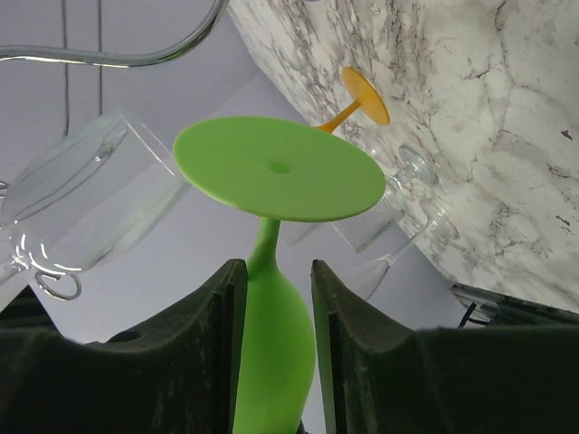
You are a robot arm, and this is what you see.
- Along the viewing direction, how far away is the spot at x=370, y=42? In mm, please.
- 276 mm
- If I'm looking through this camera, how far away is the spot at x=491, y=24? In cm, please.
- 15.9 cm
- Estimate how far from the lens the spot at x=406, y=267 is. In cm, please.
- 84.0 cm
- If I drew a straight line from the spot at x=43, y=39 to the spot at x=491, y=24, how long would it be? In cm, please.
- 66.4 cm
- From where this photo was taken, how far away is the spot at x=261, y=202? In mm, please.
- 109 mm
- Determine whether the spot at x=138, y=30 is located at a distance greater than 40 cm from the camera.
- Yes
